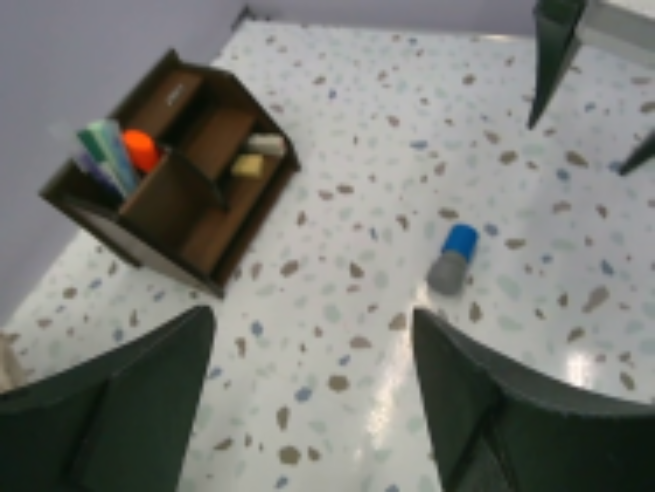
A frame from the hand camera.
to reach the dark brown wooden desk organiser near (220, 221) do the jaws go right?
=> No
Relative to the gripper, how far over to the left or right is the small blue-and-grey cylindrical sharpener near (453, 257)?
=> 118 mm right
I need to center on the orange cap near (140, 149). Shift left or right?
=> Left
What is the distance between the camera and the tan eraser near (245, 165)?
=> 428 mm
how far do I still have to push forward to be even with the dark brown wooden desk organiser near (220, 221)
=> 218 mm
